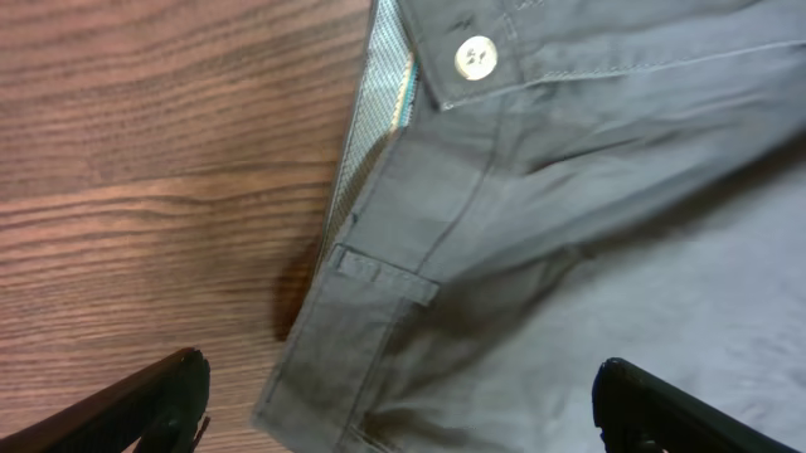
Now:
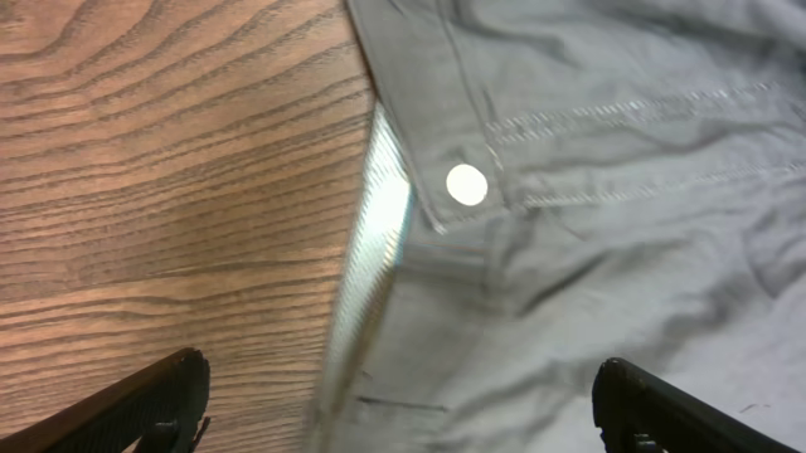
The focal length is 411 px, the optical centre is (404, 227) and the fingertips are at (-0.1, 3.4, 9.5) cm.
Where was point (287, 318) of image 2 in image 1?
[307, 223]
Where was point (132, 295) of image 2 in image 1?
[153, 193]
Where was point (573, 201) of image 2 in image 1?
[595, 75]
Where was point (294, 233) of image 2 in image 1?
[314, 133]
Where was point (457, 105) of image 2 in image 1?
out of view
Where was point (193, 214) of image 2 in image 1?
[211, 110]
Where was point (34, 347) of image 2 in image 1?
[61, 243]
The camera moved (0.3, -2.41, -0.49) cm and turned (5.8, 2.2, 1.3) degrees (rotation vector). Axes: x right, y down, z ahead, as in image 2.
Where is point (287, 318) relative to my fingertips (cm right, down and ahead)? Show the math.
Same point in image 1: (307, 223)
Lens distortion: small
Corrected for the turn = (307, 223) rotated by (-5.8, -2.2, -1.3) degrees = (290, 267)
Disparity in y = 267 - 318 = -51 px
Pixels from centre = 267 - 227 = 40 px
Depth = (focal length · move down - pixels from centre · move ahead) / disparity = (411 · (-2.41) - 40 · (-0.49)) / (-51) = (-990.51 - (-19.6)) / (-51) = -970.91 / (-51) = 19.0 cm
Right of the camera = (x - centre x) · depth / focal length = (287 - 404) · 19.0 / 411 = -5.4 cm
Down from the camera = (y - centre y) · depth / focal length = (318 - 227) · 19.0 / 411 = 4.2 cm
Offset = (right, down, depth) - fingertips = (-5.4, 4.2, 19.0) - (-0.1, 3.4, 9.5) = (-5.3, 0.8, 9.5) cm
Between the fingers? no
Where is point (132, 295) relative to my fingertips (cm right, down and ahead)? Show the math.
Same point in image 1: (153, 193)
Lens distortion: small
Corrected for the turn = (153, 193) rotated by (-5.8, -2.2, -1.3) degrees = (131, 240)
Disparity in y = 240 - 295 = -55 px
Pixels from centre = 240 - 227 = 13 px
Depth = (focal length · move down - pixels from centre · move ahead) / disparity = (411 · (-2.41) - 13 · (-0.49)) / (-55) = (-990.51 - (-6.37)) / (-55) = -984.14 / (-55) = 17.9 cm
Right of the camera ≈ -12.0 cm
Down from the camera ≈ 3.0 cm
Offset = (right, down, depth) - fingertips = (-12.0, 3.0, 17.9) - (-0.1, 3.4, 9.5) = (-11.9, -0.4, 8.4) cm
Between the fingers? no
